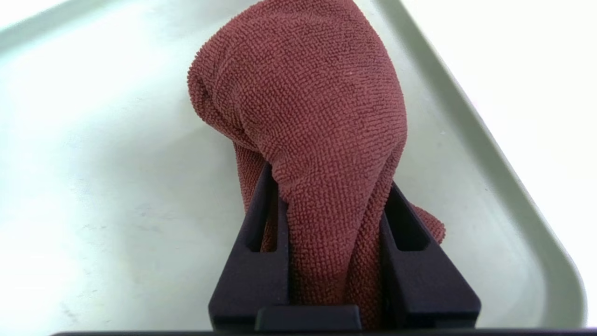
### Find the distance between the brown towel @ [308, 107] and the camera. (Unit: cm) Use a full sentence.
In camera coordinates, the brown towel @ [308, 107] has a depth of 8.3 cm.

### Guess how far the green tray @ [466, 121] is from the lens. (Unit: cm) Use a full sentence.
The camera is separated from the green tray @ [466, 121] by 15.6 cm.

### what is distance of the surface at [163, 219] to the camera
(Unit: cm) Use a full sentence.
The surface at [163, 219] sits 15.1 cm from the camera.

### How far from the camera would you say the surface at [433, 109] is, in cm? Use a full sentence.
From where the picture was taken, the surface at [433, 109] is about 16.0 cm away.

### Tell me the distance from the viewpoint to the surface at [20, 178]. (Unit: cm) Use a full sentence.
The range from the camera to the surface at [20, 178] is 15.3 cm.

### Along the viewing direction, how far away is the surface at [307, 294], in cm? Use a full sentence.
The camera is separated from the surface at [307, 294] by 8.0 cm.

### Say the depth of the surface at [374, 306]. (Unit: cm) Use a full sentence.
In this image, the depth of the surface at [374, 306] is roughly 8.1 cm.

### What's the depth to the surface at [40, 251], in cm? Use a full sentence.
The estimated depth of the surface at [40, 251] from the camera is 14.8 cm.

